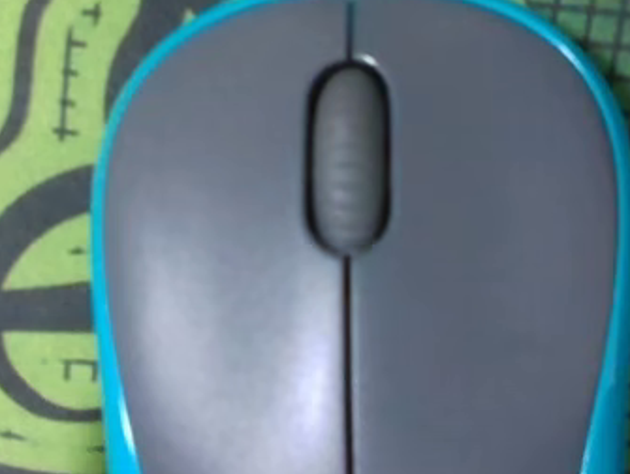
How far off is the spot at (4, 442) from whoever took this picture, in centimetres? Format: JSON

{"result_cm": 16}

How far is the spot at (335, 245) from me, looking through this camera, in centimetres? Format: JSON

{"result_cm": 12}

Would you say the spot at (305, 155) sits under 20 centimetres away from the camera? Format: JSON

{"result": true}

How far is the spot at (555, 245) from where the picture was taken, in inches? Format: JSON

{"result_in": 5}

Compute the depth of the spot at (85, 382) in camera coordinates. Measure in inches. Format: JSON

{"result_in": 6}

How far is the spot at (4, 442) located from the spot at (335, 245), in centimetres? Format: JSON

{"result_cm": 6}

